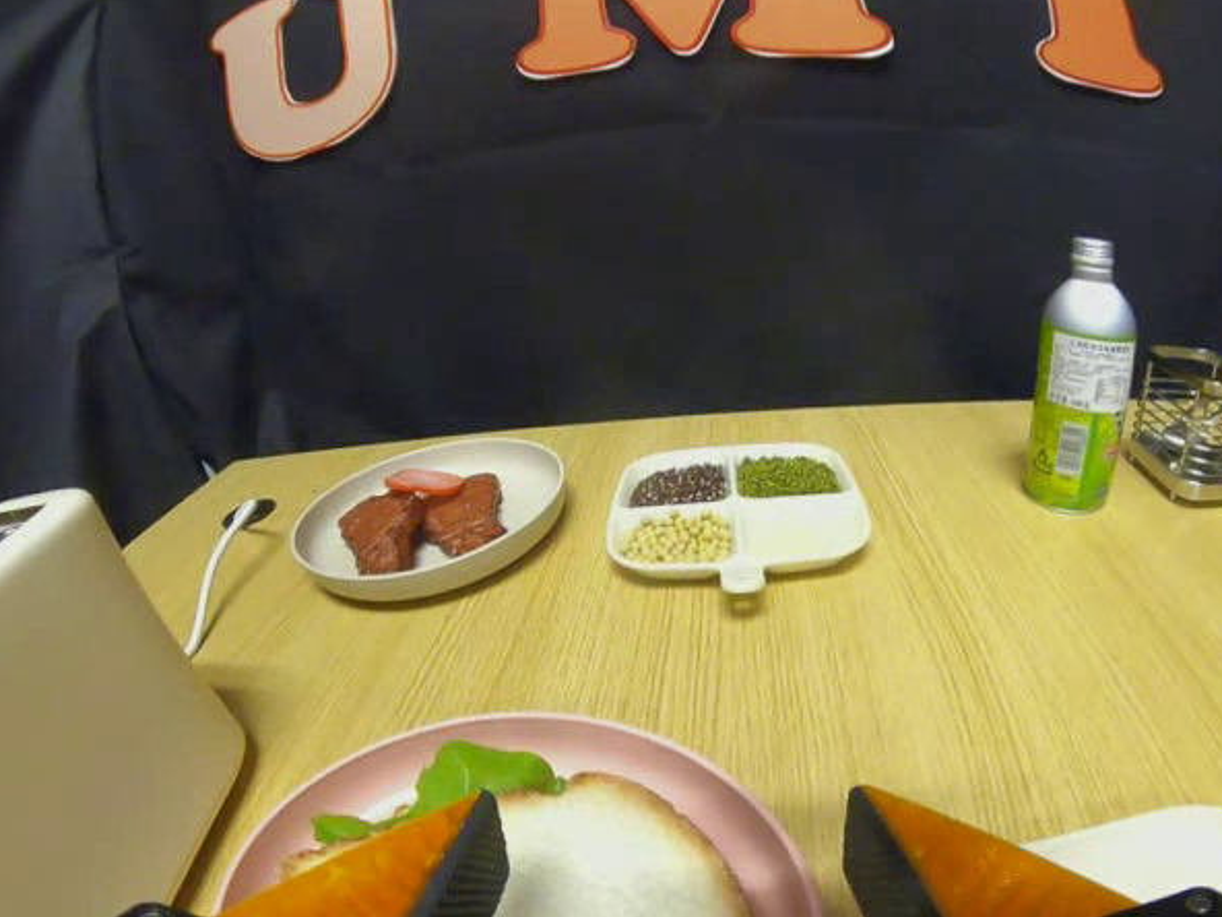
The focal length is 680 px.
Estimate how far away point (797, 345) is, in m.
0.683
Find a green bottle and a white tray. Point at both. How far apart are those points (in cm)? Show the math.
Green bottle: pixel (1082, 376), depth ≈ 35.8 cm
White tray: pixel (797, 531), depth ≈ 41.7 cm
Difference in the image plane ≈ 20.9 cm
Depth difference = 41.7 − 35.8 = 5.9 cm
Straight-line distance = √(difference in the image plane² + depth difference²) = √(20.9² + 5.9²) = 21.7 cm
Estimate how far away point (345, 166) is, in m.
0.623
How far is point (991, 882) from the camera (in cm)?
9.4
